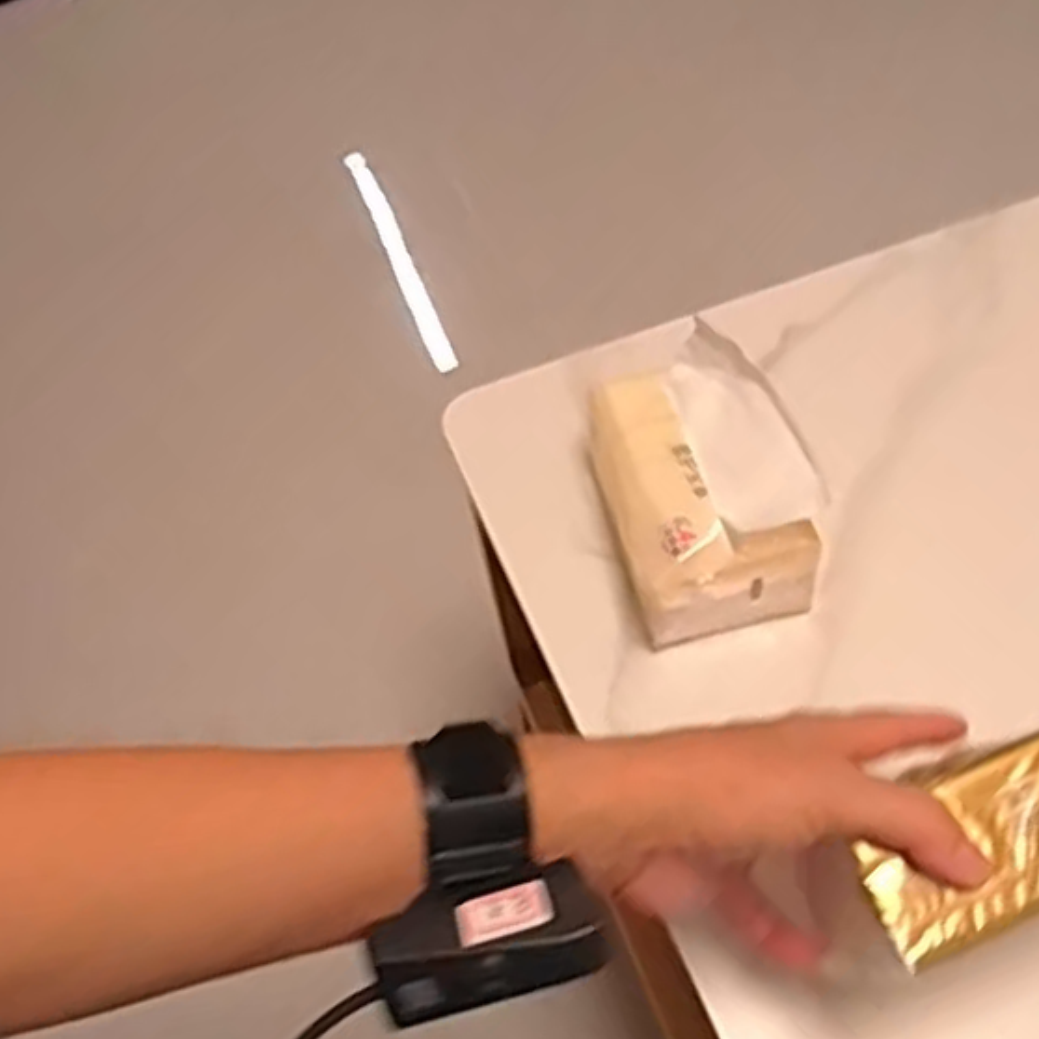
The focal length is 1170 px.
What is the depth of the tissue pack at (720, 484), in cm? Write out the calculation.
Opposite edges: (696, 317), (791, 617)
Physical size: about 16.3 cm
Size in pixels = sqrt((791 - 696)^2 + (617 - 317)^2) = 315 px
Depth = focal length * physical size / size in pixels = 1170 * 16.3 / 315 = 60.5 cm
